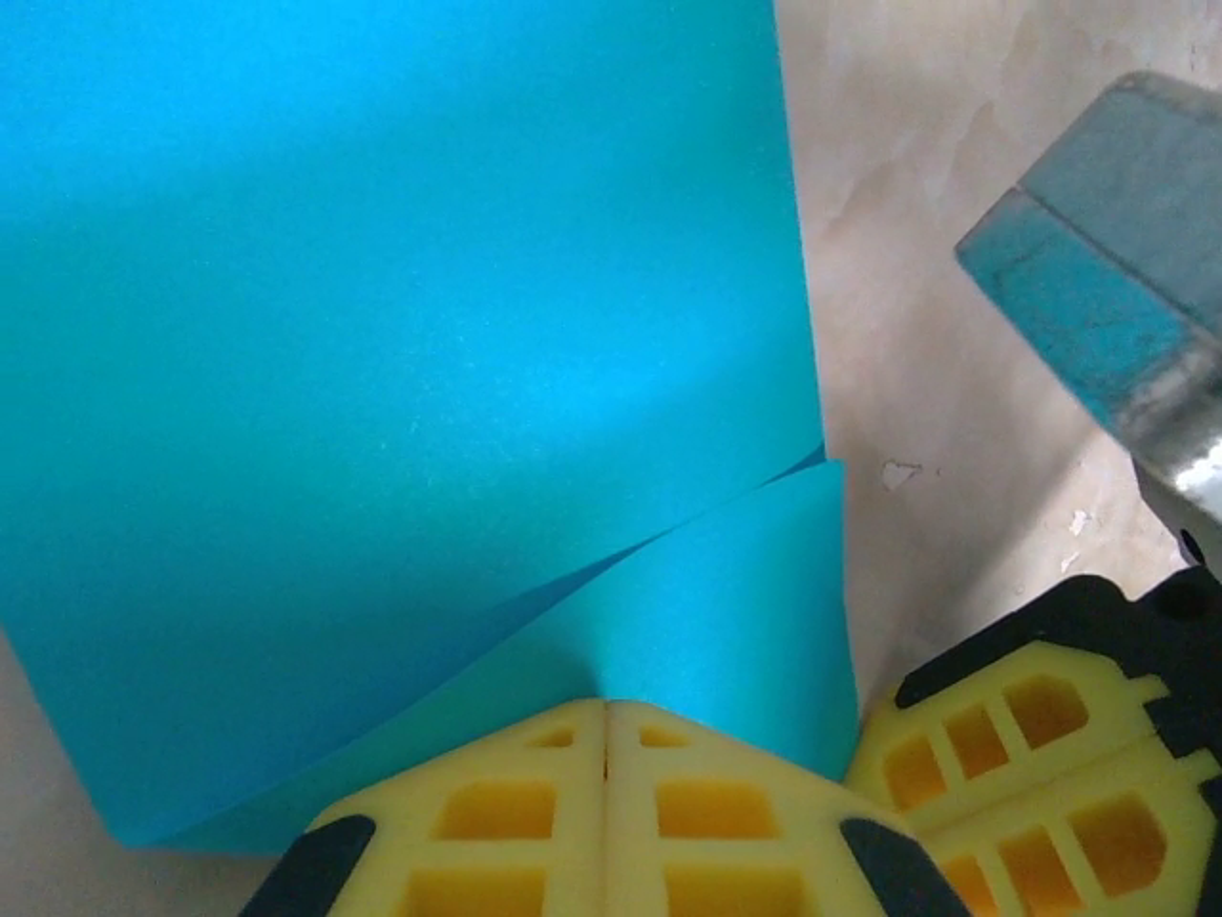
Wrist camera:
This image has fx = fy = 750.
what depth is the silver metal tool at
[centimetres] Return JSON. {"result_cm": 6.4}
